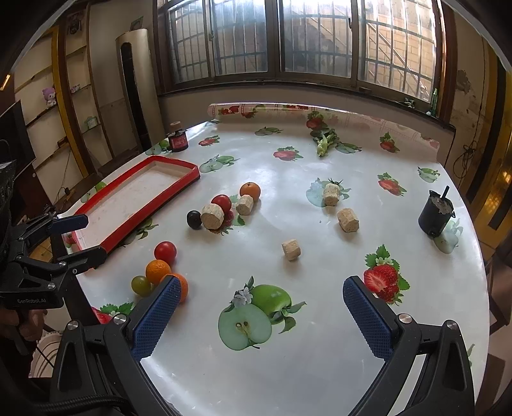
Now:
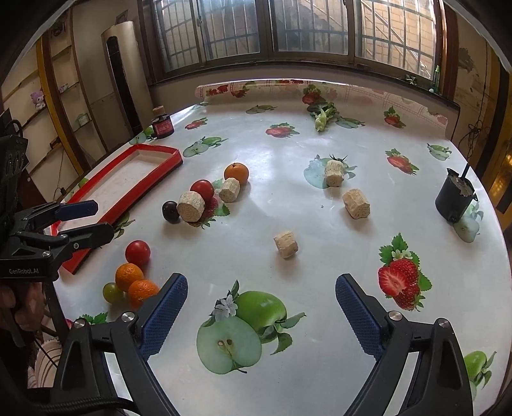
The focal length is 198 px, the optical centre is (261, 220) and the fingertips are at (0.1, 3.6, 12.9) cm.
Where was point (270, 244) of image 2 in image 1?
[279, 249]
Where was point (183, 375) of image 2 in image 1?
[205, 353]
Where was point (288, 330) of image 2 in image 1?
[292, 315]
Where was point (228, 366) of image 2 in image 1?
[244, 343]
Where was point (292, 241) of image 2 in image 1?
[296, 247]
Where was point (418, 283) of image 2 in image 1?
[397, 284]
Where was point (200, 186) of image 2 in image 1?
[220, 200]
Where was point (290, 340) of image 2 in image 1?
[294, 322]
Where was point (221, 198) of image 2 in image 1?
[237, 211]
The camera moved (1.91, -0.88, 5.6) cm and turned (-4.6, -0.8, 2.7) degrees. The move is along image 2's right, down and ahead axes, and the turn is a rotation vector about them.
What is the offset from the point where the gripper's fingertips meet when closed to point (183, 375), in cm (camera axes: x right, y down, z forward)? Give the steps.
Same point in image 1: (205, 353)
Lens distortion: too large to triangulate
Estimated depth ≈ 12.6 cm
Right of the camera ≈ -7.0 cm
Down from the camera ≈ 14.0 cm
Offset = (right, down, depth) - fingertips = (-7.0, 14.0, 12.6) - (0.1, 3.6, 12.9) = (-7.1, 10.4, -0.3) cm
Between the fingers? no
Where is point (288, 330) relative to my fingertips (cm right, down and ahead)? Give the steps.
Same point in image 1: (292, 315)
Lens distortion: too large to triangulate
Estimated depth ≈ 15.3 cm
Right of the camera ≈ 2.4 cm
Down from the camera ≈ 9.7 cm
Offset = (right, down, depth) - fingertips = (2.4, 9.7, 15.3) - (0.1, 3.6, 12.9) = (2.3, 6.1, 2.4) cm
Between the fingers? no
